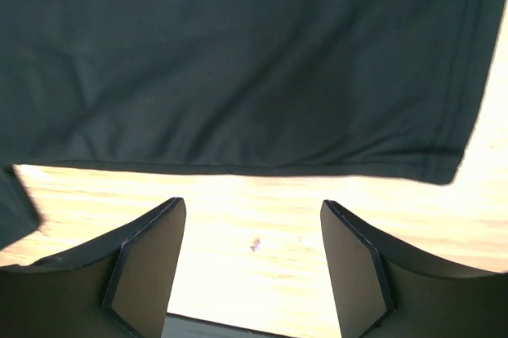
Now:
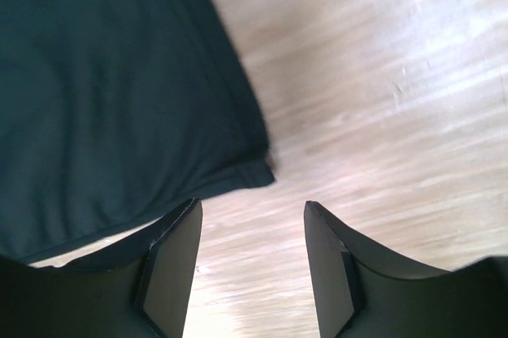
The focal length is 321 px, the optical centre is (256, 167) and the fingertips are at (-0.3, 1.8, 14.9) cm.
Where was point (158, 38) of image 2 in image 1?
[431, 14]
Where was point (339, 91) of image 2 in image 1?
out of view
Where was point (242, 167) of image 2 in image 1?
[433, 159]
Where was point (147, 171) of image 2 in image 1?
[324, 128]
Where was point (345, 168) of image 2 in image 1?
out of view
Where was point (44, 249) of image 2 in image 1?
[151, 162]
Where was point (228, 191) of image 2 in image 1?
[395, 176]
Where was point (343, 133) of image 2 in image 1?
out of view
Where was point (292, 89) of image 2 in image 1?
out of view
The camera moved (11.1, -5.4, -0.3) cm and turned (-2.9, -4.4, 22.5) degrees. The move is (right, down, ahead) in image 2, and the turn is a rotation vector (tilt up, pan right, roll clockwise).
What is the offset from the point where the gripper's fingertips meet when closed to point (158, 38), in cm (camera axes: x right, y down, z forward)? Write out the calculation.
Match in image 1: (431, 14)
Lens distortion: small
Without the rotation = (431, 14) rotated by (2.9, 4.4, -22.5) degrees = (388, -78)
Disparity in x = 388 - 158 = 230 px
Pixels from centre = 388 - 256 = 132 px
Depth = (focal length × move right - pixels from centre × move ahead) / disparity = (321 × 11.1 - 132 × (-0.3)) / 230 = (3563.1 - (-39.6)) / 230 = 3602.7 / 230 = 15.7 cm
Right of the camera = (x - centre x) × depth / focal length = (158 - 256) × 15.7 / 321 = -4.8 cm
Down from the camera = (y - centre y) × depth / focal length = (38 - 167) × 15.7 / 321 = -6.3 cm
Offset = (right, down, depth) - fingertips = (-4.8, -6.3, 15.7) - (-0.3, 1.8, 14.9) = (-4.5, -8.1, 0.8) cm
Is that point where the fingertips would close? no
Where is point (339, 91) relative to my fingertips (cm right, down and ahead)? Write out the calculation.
Match in image 1: out of view, so can't triangulate
Depth ≈ 15.3 cm
Right of the camera = (x - centre x) × depth / focal length = (339 - 256) × 15.3 / 321 = 4.0 cm
Down from the camera = (y - centre y) × depth / focal length = (91 - 167) × 15.3 / 321 = -3.6 cm
Offset = (right, down, depth) - fingertips = (4.0, -3.6, 15.3) - (-0.3, 1.8, 14.9) = (4.3, -5.4, 0.4) cm
Is that point where the fingertips would close? no
